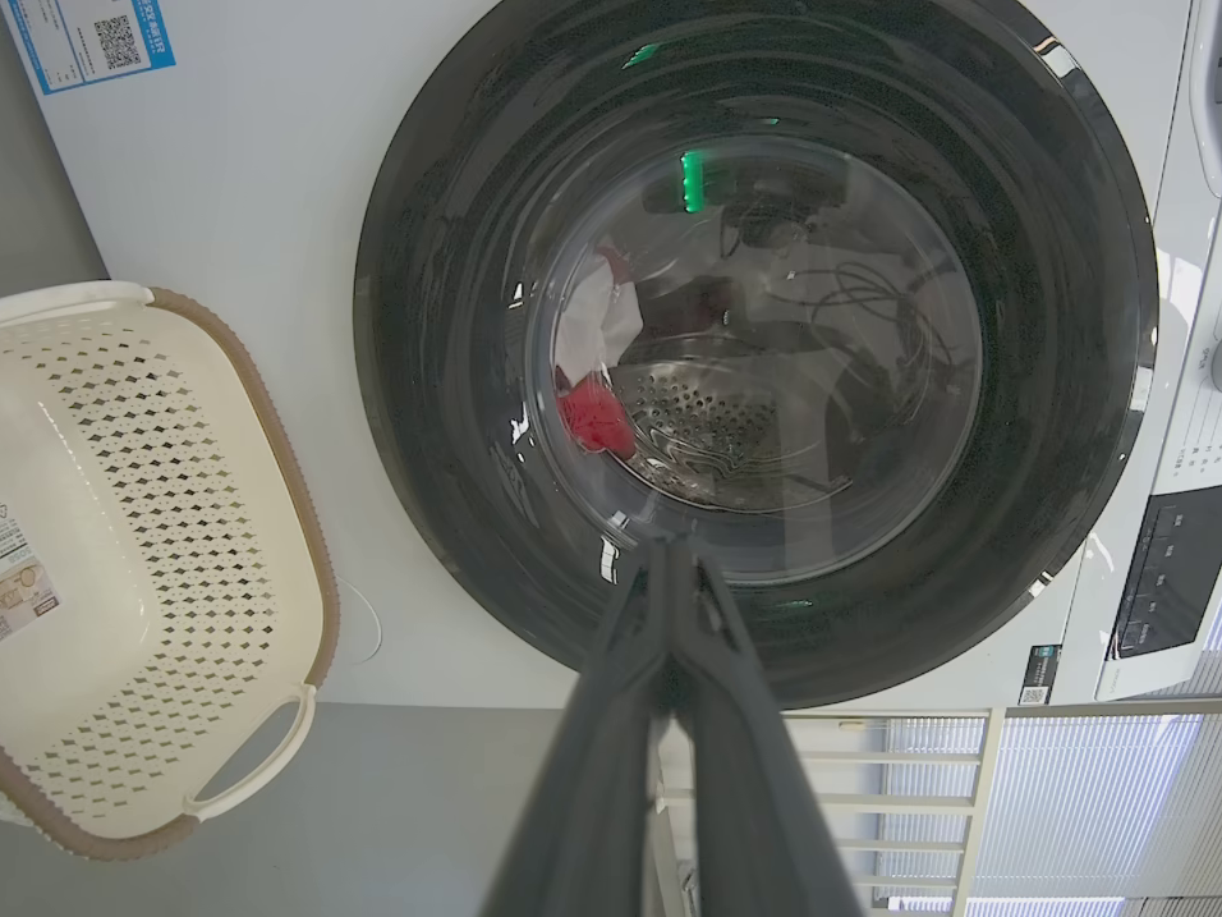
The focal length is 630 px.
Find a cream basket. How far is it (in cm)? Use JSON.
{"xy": [77, 558], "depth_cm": 39.3}
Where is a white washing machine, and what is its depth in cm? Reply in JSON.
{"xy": [255, 189], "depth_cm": 36.8}
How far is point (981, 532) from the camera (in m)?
0.39
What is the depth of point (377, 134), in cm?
34.8
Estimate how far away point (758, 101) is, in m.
0.32
